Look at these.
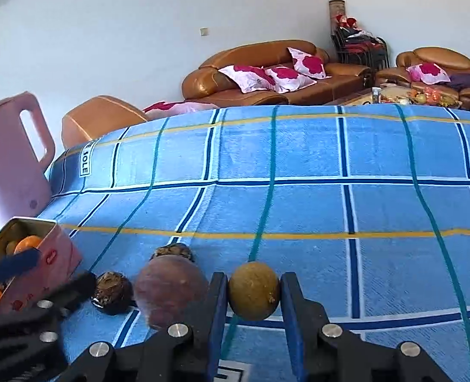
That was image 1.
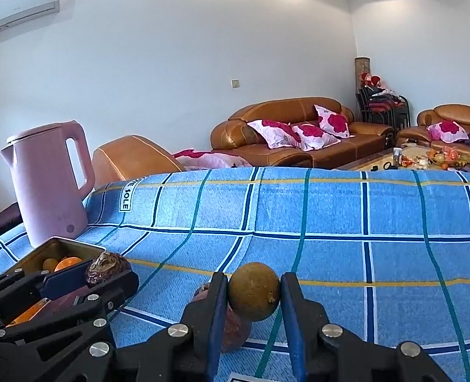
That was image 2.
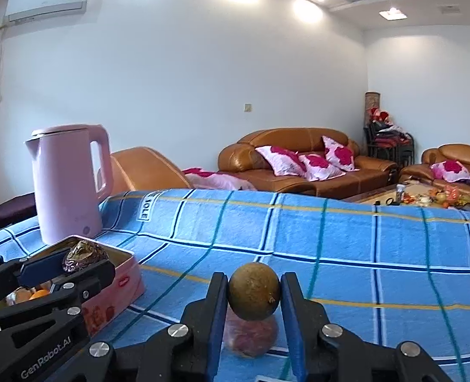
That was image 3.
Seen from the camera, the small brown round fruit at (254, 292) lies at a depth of 10.6 cm.
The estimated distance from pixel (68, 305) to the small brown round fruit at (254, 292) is 9.9 cm.
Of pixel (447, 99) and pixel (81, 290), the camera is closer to pixel (81, 290).
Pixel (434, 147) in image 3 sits 303.0 cm from the camera.
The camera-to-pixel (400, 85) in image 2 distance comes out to 320.4 cm.
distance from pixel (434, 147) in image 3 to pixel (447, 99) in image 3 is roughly 78.8 cm
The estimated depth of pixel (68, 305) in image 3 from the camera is 10.9 cm.
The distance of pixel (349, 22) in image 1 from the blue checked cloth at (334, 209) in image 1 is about 396.5 cm.
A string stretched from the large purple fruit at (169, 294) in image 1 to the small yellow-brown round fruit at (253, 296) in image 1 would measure 5.6 cm.
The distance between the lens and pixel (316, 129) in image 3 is 304.3 cm.
